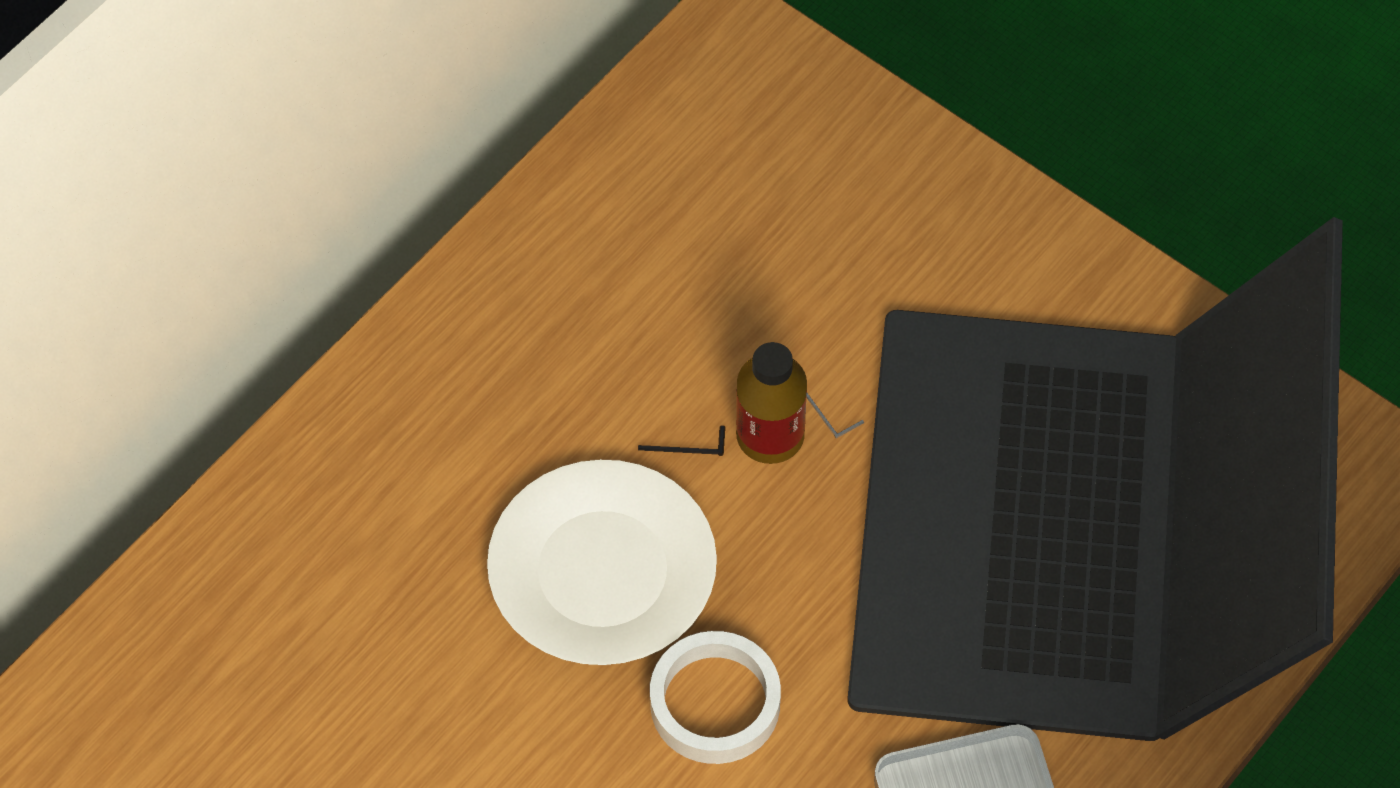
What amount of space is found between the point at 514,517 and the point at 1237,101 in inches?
59.51

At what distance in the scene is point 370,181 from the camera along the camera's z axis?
8.922ft

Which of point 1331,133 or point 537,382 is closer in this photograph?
point 537,382

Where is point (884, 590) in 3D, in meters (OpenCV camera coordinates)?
(0.139, 0.148, 2.576)

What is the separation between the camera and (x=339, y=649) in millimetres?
2567

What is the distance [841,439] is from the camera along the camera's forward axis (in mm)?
2654

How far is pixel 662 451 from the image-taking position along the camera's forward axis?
2646 millimetres

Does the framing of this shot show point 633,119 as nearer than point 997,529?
No

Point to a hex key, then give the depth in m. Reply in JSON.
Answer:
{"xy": [690, 450], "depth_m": 2.645}

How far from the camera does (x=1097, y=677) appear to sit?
2.539 metres

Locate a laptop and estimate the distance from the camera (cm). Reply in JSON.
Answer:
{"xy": [1103, 511], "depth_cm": 260.7}

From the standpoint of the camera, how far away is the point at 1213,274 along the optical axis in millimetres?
3738

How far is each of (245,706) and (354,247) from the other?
0.418m

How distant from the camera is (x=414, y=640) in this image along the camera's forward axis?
257.0 cm

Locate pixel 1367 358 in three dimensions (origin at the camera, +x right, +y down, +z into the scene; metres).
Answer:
(0.718, -0.038, 3.686)

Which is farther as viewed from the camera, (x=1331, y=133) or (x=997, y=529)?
(x=1331, y=133)

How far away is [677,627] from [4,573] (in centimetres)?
51.4

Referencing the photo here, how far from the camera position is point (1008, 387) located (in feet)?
8.730

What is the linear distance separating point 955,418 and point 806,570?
0.171m
